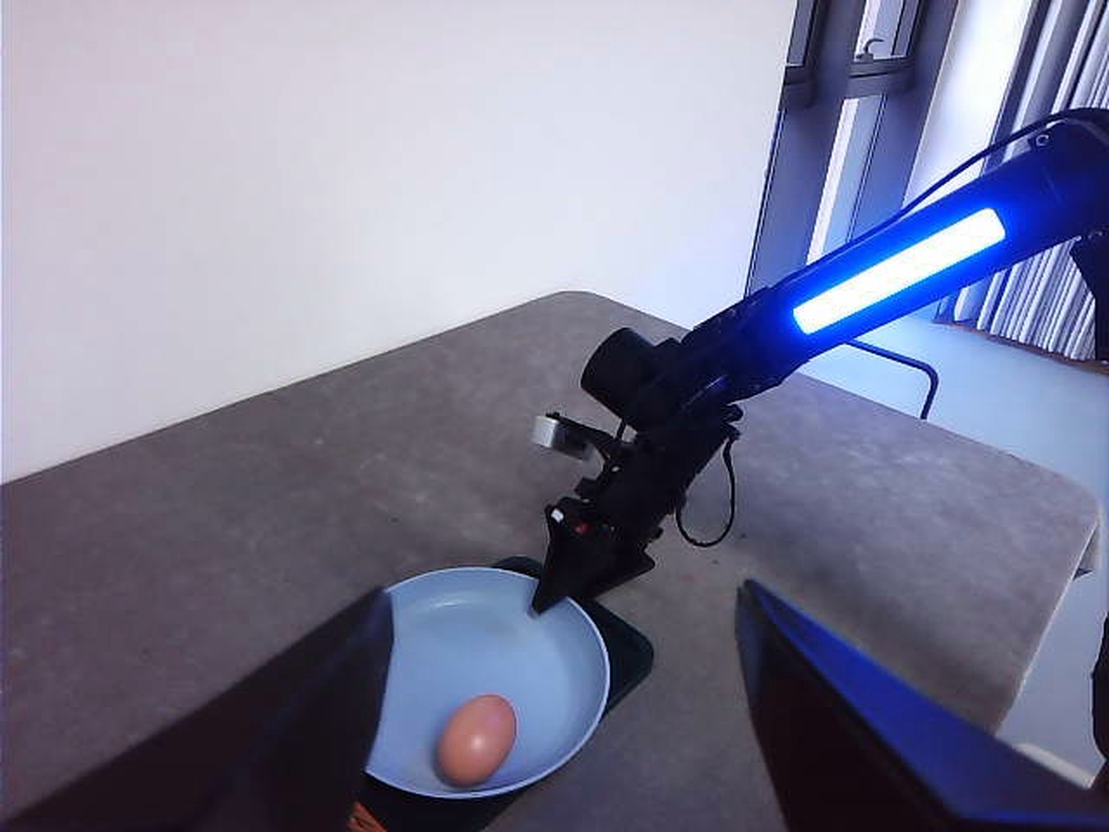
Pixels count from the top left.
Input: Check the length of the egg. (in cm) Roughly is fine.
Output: 6 cm
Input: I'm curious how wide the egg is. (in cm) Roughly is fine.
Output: 4 cm
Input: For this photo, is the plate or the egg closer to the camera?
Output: the egg
